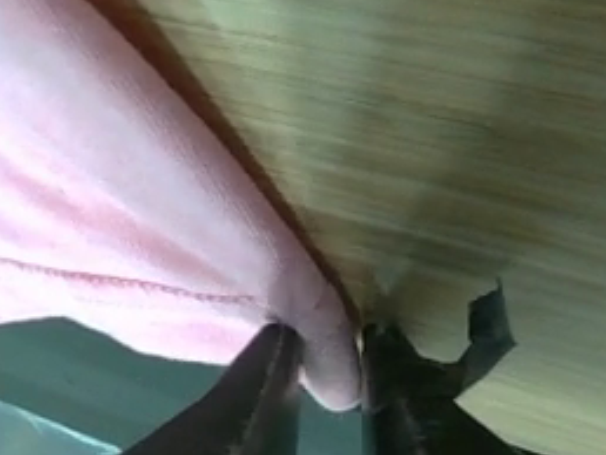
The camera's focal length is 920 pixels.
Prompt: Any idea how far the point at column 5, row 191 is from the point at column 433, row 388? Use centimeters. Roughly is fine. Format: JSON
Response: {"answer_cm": 8}

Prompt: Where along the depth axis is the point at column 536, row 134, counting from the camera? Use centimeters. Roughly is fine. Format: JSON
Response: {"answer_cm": 9}

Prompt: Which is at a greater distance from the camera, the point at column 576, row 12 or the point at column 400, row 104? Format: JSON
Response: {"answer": "point at column 400, row 104"}

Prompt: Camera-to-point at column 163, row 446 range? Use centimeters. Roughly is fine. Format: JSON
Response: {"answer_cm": 9}

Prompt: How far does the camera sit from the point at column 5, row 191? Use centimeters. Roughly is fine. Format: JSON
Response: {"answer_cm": 15}

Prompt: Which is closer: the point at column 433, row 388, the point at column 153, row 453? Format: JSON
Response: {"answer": "point at column 153, row 453"}

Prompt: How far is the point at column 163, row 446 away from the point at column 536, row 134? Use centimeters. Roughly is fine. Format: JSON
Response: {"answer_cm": 5}

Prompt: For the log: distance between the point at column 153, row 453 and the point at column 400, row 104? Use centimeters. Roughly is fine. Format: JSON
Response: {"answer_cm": 4}

